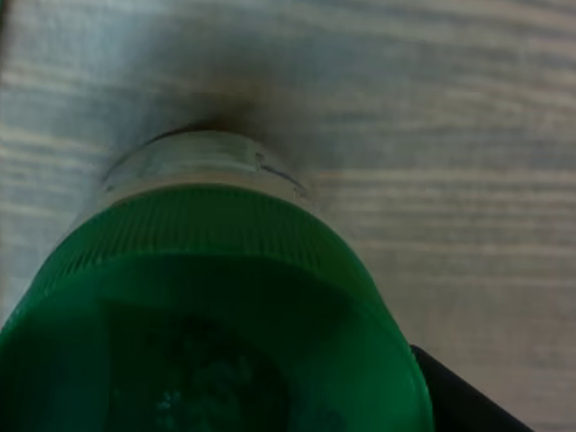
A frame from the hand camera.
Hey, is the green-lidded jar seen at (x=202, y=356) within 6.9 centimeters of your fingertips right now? Yep.
